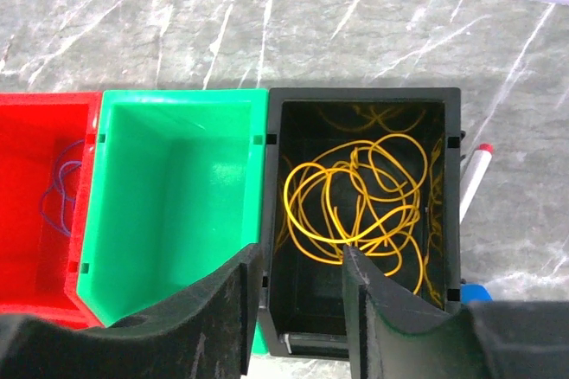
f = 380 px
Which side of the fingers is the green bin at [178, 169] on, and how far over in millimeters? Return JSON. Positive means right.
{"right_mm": -116}

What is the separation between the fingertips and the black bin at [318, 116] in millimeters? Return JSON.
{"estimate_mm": 138}

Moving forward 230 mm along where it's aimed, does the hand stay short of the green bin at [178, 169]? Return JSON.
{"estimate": false}

